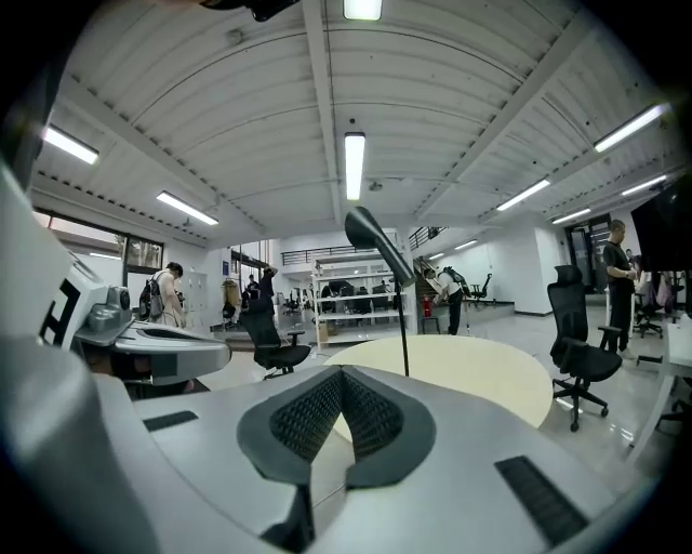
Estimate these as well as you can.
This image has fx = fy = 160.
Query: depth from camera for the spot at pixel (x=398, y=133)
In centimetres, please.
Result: 150
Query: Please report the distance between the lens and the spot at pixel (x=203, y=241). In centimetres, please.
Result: 393
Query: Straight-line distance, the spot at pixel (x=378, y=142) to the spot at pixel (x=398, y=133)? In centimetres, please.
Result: 26
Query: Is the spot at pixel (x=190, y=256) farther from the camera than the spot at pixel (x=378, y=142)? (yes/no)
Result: yes
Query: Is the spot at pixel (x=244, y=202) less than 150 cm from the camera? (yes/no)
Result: no
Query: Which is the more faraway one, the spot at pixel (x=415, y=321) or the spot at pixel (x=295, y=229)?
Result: spot at pixel (x=295, y=229)
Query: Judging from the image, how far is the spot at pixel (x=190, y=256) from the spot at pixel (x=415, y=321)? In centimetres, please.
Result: 598
